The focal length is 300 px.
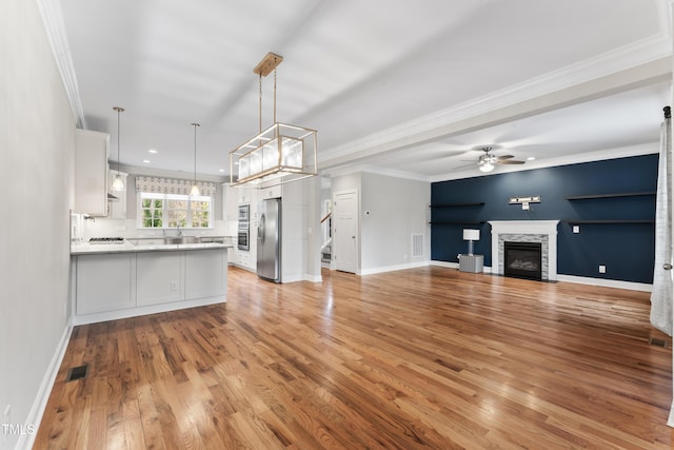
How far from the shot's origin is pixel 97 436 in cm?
171

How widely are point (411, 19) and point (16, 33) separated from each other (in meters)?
2.32

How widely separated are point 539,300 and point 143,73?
612 centimetres

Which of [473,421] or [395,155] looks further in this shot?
[395,155]

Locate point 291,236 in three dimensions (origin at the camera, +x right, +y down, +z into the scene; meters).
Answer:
(-0.97, 0.25, 6.44)

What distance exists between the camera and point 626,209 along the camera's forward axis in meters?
5.75

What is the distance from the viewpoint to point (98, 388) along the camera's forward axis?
2221 millimetres

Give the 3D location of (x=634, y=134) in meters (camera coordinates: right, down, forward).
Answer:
(4.76, -1.45, 4.86)

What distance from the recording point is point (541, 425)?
72.5 inches

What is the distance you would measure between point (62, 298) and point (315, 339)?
2.52 metres

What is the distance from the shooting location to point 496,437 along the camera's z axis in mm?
1724

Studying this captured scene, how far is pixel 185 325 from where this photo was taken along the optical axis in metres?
3.64

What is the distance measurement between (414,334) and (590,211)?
536 cm

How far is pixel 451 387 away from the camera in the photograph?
2252 mm

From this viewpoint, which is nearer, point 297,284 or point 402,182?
point 297,284

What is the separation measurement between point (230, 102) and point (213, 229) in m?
5.68

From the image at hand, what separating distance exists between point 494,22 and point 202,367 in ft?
11.6

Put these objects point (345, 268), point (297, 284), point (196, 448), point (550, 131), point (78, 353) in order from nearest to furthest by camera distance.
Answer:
point (196, 448)
point (78, 353)
point (550, 131)
point (297, 284)
point (345, 268)

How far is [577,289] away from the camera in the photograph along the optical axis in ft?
18.8

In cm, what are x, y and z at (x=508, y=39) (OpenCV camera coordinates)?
(137, -149, 243)

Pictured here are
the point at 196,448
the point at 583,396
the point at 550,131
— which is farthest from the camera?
the point at 550,131

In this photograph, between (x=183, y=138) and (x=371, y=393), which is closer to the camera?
(x=371, y=393)

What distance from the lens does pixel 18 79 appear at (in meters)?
1.55
